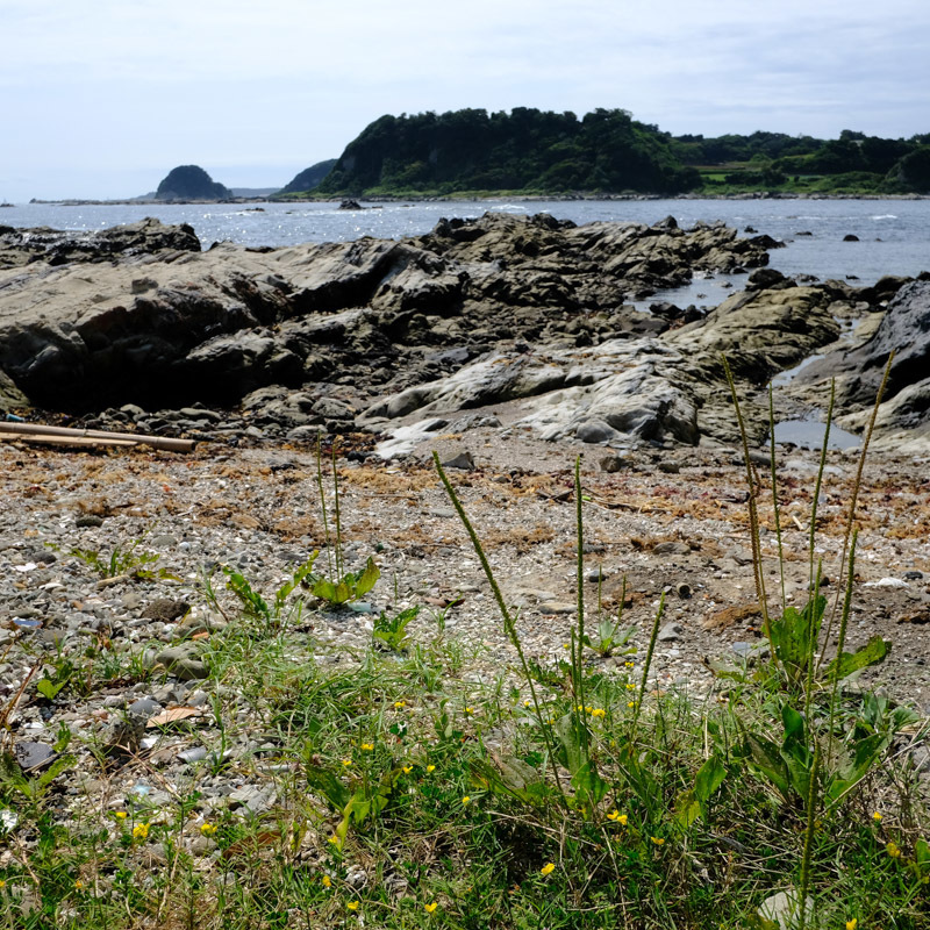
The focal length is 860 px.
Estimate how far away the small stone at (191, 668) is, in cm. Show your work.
Endpoints: (169, 670), (209, 670)
Actual size ≈ 19.5 cm
Apparent size = 209 - 169 = 40 px
Distance from the camera = focal length · actual size / apparent size = 860 · 19.5 / 40 = 419.2 cm
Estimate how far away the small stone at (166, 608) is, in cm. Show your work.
Endpoints: (144, 608), (189, 611)
Actual size ≈ 25.3 cm
Apparent size = √((189 - 144)² + (611 - 608)²) = 45 px
Distance from the camera = focal length · actual size / apparent size = 860 · 25.3 / 45 = 483.5 cm
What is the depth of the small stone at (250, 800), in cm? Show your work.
Endpoints: (228, 800), (277, 797)
Actual size ≈ 18.1 cm
Apparent size = √((277 - 228)² + (800 - 797)²) = 49 px
Distance from the camera = focal length · actual size / apparent size = 860 · 18.1 / 49 = 317.7 cm
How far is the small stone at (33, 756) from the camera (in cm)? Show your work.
Endpoints: (15, 754), (56, 754)
Actual size ≈ 16.4 cm
Apparent size = 56 - 15 = 41 px
Distance from the camera = focal length · actual size / apparent size = 860 · 16.4 / 41 = 344.0 cm
